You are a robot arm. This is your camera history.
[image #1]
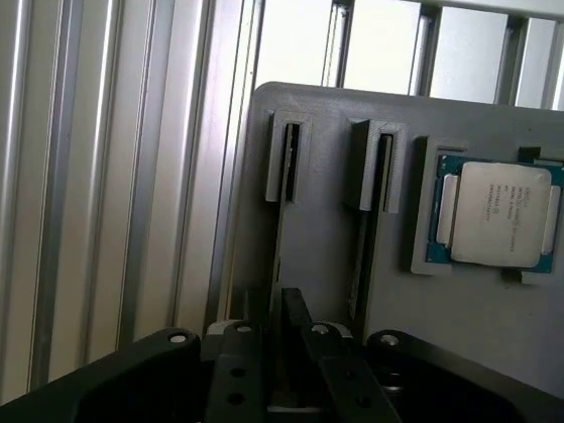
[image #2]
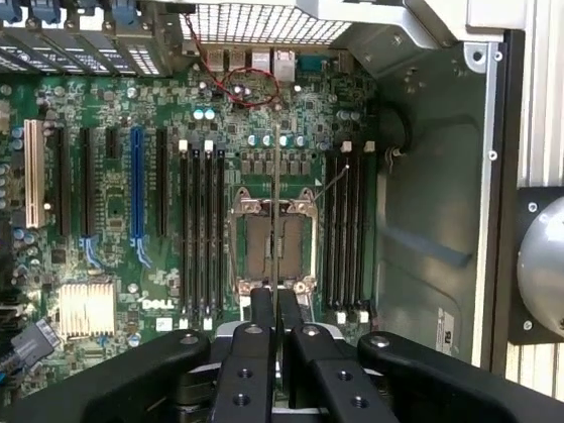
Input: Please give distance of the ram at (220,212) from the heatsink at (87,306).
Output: The distance separating the ram at (220,212) and the heatsink at (87,306) is roughly 13.6 cm.
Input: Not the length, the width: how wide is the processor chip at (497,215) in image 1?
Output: The processor chip at (497,215) in image 1 measures 3.9 cm across.
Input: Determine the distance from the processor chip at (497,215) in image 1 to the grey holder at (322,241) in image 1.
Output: The distance from the processor chip at (497,215) in image 1 to the grey holder at (322,241) in image 1 is 7.2 cm.
